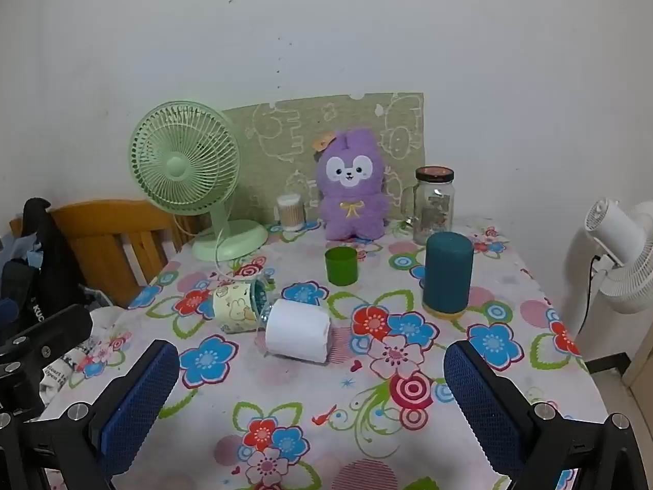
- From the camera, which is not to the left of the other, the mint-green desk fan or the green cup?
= the green cup
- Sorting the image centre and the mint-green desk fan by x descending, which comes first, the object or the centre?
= the centre
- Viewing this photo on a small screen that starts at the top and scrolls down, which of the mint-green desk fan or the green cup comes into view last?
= the green cup
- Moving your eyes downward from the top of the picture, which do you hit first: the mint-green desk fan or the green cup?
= the mint-green desk fan
